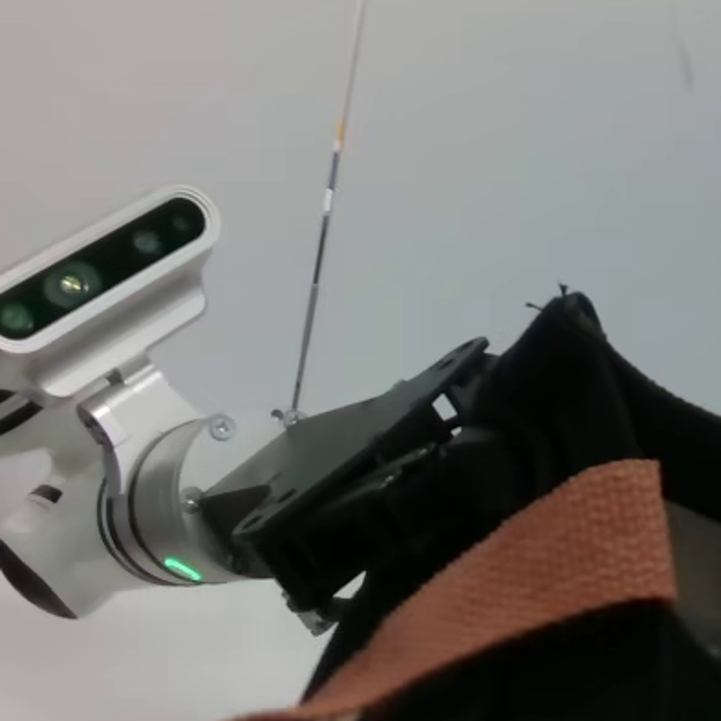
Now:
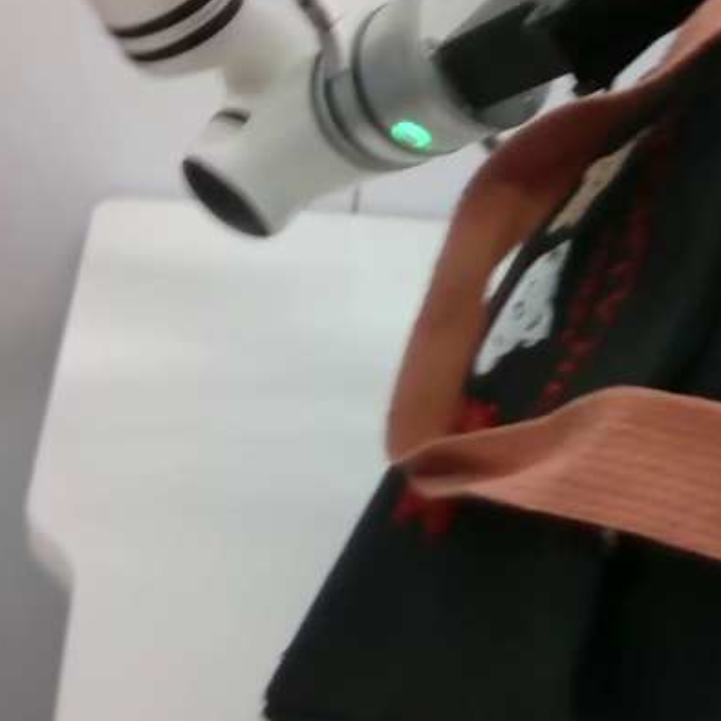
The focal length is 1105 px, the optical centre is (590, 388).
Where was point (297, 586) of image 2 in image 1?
out of view
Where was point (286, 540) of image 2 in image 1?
out of view
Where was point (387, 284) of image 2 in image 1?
[269, 632]
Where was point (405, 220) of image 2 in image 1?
hidden
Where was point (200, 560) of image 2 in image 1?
out of view
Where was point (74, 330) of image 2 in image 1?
out of view
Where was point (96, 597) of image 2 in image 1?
out of view
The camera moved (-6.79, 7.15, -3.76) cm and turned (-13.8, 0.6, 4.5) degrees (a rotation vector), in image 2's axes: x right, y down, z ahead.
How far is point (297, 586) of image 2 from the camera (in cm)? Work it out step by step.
Same point in image 1: out of view, so can't triangulate
Depth ≈ 49.7 cm
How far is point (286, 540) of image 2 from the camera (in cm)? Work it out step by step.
Same point in image 1: out of view, so can't triangulate
Depth ≈ 52.5 cm
